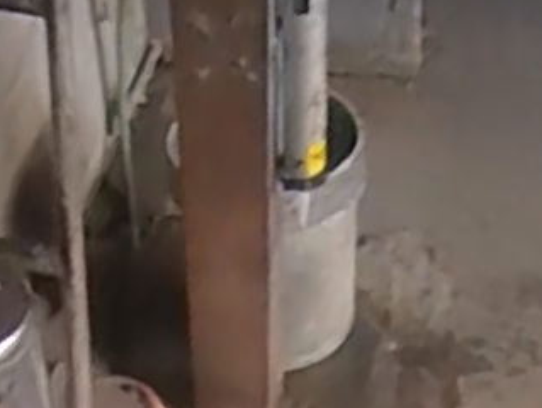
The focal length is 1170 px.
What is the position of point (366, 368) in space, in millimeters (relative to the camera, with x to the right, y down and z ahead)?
(164, 282, 2020)

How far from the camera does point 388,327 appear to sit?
209.9cm

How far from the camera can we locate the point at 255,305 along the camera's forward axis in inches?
66.56

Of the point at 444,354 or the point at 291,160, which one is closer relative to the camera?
the point at 291,160

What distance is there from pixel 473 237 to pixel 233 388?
2.537ft

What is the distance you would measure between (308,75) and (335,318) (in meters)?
0.68

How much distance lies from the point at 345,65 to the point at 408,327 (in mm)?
849

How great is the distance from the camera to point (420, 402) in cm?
195.9

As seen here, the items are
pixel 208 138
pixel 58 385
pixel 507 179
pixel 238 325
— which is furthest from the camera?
pixel 507 179

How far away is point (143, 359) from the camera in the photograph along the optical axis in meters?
2.03

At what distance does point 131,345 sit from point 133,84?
0.83m

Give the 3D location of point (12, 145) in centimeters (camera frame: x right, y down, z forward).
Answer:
(-42.1, -9.6, 191.3)

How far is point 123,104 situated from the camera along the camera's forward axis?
100.77 inches

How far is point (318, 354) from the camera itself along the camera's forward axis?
2.05 metres

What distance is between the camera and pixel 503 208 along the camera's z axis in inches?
97.79

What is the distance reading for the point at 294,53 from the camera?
143.4 cm

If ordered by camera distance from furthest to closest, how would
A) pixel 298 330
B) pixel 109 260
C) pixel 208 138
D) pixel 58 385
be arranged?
pixel 109 260
pixel 298 330
pixel 208 138
pixel 58 385

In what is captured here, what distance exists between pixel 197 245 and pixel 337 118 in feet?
0.96

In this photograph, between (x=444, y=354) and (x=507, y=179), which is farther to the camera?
(x=507, y=179)

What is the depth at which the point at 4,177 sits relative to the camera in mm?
1886

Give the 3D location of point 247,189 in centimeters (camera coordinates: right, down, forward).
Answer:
(-3.2, -2.0, 157.4)

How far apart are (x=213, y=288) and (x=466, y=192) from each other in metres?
1.00

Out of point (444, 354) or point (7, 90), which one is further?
point (444, 354)
